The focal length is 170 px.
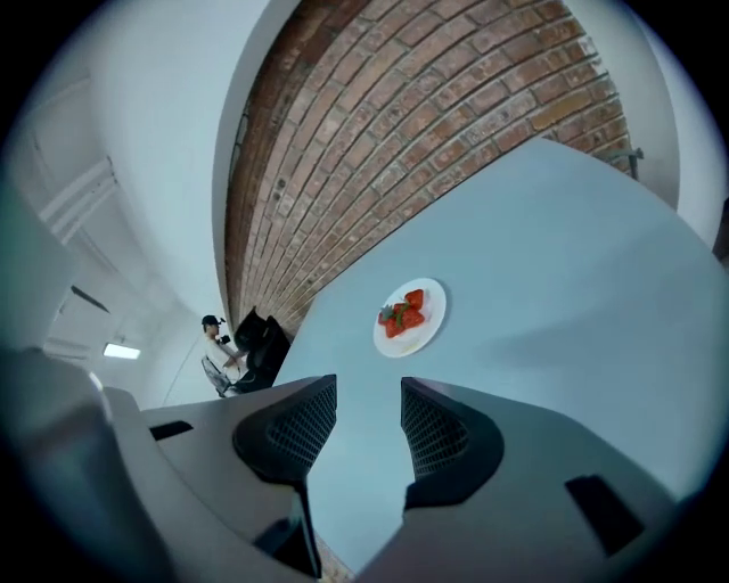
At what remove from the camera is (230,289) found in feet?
5.067

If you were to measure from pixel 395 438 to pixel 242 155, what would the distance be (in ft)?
3.108

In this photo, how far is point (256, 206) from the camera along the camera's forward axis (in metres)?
0.678

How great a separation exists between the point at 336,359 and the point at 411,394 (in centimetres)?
37.9

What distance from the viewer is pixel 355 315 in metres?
0.482

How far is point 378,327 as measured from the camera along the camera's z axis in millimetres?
334

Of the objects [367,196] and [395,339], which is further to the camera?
[367,196]

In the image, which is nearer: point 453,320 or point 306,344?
point 453,320

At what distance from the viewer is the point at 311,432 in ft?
0.239

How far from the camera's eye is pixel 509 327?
0.161m

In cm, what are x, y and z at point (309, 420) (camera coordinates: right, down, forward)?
(-2.8, 6.6, 7.2)

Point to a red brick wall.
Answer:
(433, 104)

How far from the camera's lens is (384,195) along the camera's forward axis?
20.39 inches

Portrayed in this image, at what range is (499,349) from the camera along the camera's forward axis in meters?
0.159

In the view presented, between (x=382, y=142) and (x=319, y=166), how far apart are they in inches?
8.71

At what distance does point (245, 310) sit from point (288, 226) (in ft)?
5.764

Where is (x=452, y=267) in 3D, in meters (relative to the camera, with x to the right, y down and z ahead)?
(0.162, -0.041, 0.289)

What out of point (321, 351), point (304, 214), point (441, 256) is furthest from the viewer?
point (304, 214)
